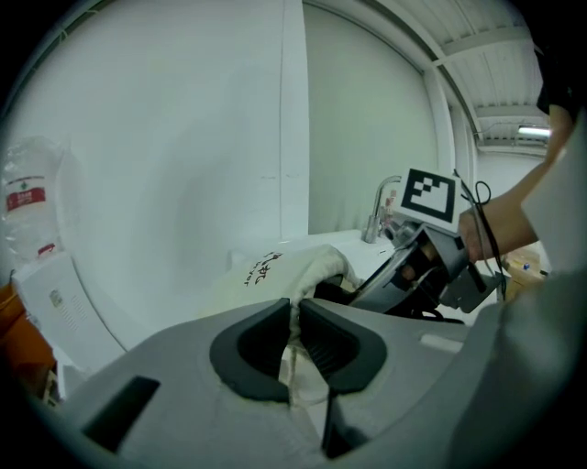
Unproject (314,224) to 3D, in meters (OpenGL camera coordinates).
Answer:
(0.094, 0.037, -0.643)

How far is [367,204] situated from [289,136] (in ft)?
1.880

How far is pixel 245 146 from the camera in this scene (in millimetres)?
339

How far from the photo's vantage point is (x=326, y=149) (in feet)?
1.884

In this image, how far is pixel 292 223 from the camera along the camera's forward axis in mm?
441

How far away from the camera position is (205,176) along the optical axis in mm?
326

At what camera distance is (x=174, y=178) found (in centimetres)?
29.6

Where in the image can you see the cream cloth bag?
(275, 273)

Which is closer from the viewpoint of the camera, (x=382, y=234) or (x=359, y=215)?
(x=382, y=234)

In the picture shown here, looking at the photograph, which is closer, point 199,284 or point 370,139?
point 199,284

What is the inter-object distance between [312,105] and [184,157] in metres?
0.577

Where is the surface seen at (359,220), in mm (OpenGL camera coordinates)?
(361, 70, -727)

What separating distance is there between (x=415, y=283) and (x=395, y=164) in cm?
98.5

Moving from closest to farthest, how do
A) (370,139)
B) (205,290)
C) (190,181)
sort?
(190,181) → (205,290) → (370,139)

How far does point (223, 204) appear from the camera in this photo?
1.180 feet

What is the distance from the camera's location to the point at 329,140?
0.568 m

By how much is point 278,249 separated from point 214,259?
0.200 metres

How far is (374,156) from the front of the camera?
2.195 feet
